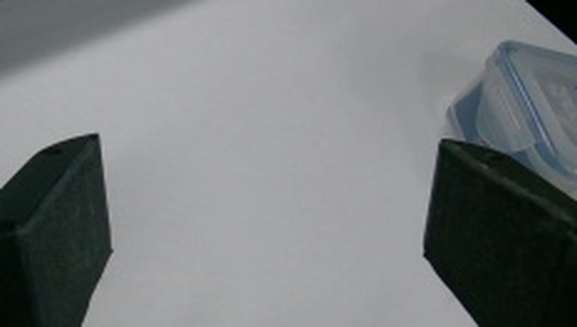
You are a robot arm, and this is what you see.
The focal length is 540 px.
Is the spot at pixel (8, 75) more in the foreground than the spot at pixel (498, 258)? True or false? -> false
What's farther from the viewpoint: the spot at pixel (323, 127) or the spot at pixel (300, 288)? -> the spot at pixel (323, 127)
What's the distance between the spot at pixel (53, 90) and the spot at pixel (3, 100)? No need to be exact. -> 21 mm
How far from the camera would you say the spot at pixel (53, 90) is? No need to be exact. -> 225 mm
